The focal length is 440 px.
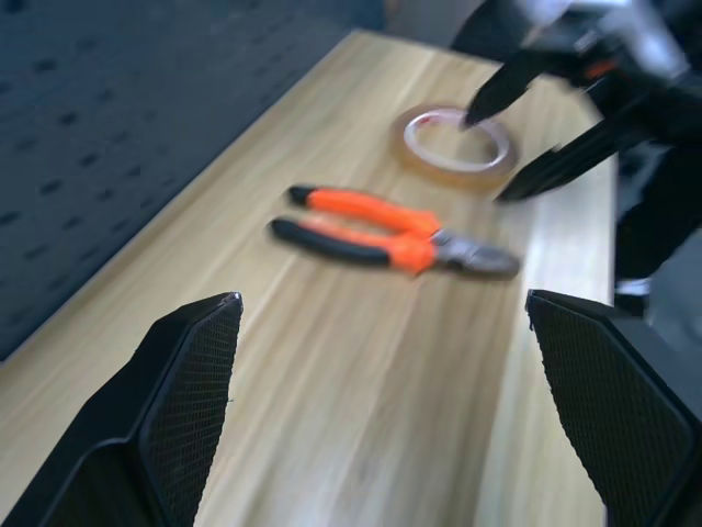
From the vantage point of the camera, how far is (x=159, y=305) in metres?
0.243

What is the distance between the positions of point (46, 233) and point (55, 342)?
0.057 meters

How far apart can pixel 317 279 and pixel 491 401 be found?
0.390ft

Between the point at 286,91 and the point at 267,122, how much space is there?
0.187 ft

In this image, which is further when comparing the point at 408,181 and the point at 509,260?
the point at 408,181

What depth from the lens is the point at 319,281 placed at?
0.262 metres

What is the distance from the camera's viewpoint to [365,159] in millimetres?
347

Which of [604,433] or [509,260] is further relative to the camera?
[509,260]

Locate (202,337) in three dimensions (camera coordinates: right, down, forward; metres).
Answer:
(-0.027, 0.013, 0.079)

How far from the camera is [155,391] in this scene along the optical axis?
63mm

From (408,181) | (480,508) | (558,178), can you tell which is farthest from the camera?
(408,181)

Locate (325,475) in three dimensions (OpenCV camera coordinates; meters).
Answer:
(-0.012, 0.094, 0.193)

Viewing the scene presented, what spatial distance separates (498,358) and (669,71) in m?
0.166

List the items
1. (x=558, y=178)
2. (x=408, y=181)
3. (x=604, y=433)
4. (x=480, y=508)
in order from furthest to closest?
(x=408, y=181)
(x=558, y=178)
(x=480, y=508)
(x=604, y=433)

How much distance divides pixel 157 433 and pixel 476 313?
0.217 metres

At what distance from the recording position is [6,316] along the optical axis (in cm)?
20.8

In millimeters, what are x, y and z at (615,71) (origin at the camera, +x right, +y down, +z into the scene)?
(137, -101, 220)

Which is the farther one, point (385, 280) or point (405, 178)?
point (405, 178)

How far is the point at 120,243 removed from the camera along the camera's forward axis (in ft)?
0.869

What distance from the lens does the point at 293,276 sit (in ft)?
0.868

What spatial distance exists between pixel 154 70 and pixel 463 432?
0.260 metres

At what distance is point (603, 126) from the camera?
237 mm

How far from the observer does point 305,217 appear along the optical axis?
11.80 inches
